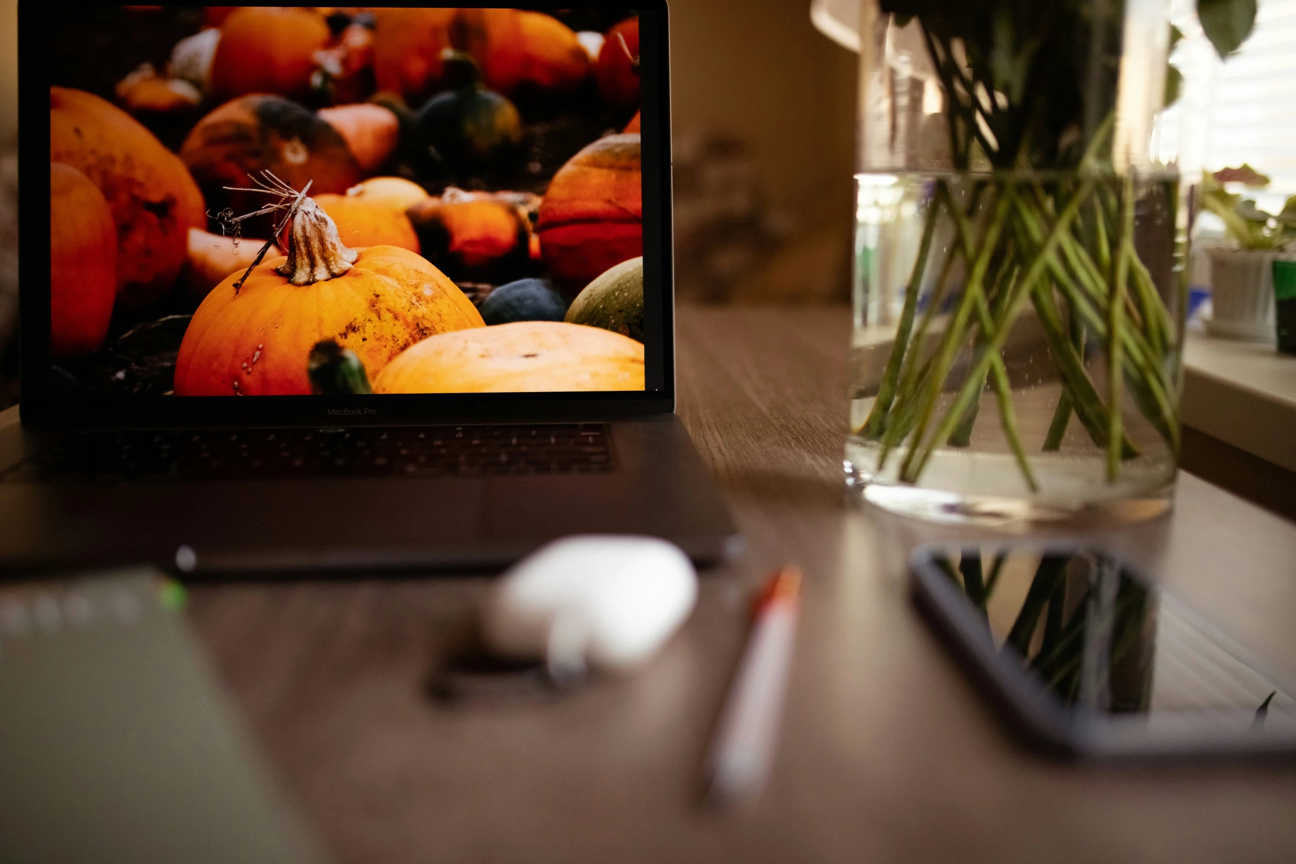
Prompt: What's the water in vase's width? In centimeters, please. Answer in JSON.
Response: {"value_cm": 15.3}

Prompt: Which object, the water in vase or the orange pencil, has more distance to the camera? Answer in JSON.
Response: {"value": "water in vase"}

